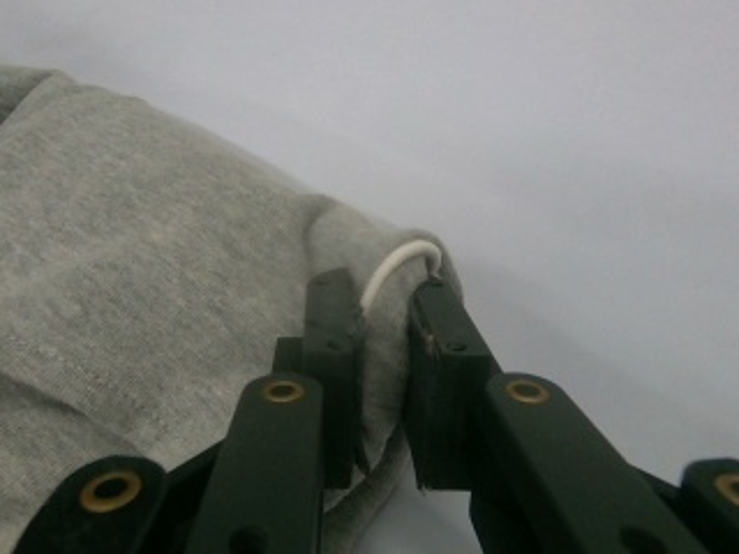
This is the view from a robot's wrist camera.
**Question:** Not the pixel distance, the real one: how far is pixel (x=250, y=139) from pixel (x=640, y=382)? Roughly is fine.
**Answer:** 140mm.

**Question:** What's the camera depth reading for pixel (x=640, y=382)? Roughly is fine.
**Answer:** 121mm.

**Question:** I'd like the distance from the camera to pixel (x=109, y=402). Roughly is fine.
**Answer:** 106mm.

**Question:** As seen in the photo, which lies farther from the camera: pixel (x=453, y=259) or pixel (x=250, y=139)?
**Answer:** Pixel (x=250, y=139).

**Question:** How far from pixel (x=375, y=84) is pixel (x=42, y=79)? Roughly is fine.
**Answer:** 130mm.

